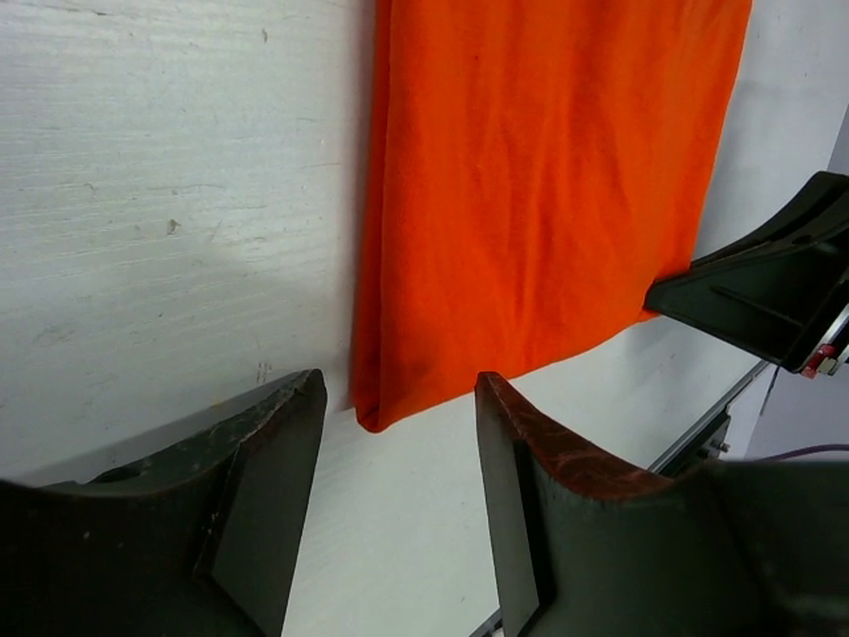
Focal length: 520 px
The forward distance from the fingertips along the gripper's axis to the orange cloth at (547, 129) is 8.1 centimeters.
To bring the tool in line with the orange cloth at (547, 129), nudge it right.
